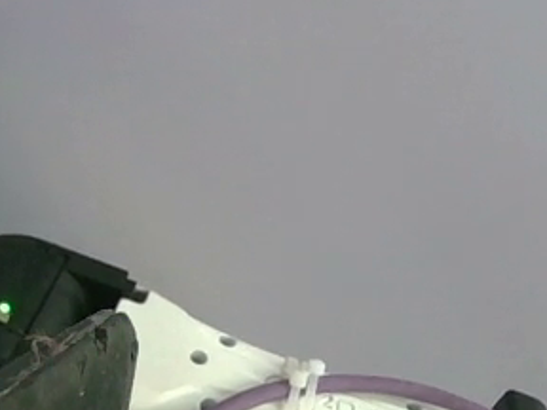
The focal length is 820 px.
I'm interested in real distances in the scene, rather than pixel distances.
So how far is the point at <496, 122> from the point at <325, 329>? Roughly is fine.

Approximately 24 cm

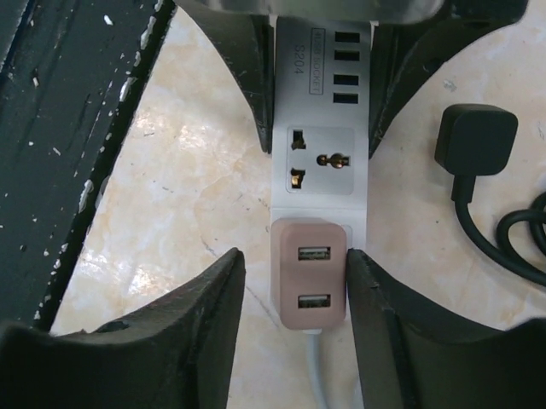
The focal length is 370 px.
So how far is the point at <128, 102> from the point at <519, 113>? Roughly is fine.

Approximately 23 cm

